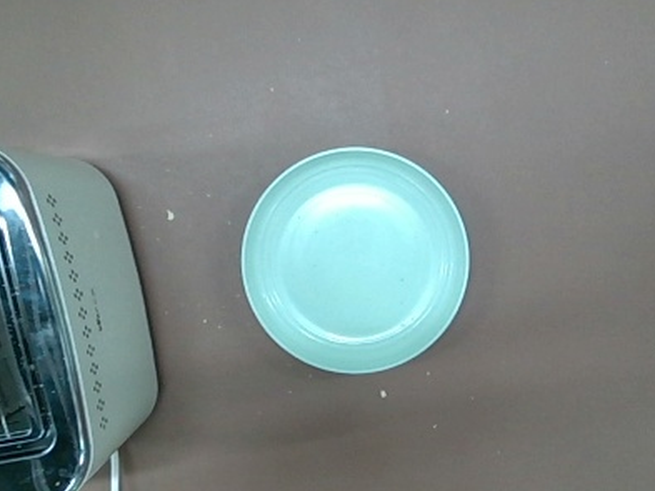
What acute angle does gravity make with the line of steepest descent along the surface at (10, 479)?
About 86 degrees.
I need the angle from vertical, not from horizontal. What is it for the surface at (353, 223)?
About 88 degrees.
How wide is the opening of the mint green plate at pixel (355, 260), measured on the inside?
About 18.4 cm.
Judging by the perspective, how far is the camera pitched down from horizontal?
About 86 degrees.
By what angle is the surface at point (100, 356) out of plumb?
About 0 degrees.
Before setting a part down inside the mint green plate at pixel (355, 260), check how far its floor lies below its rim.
About 1.5 cm.
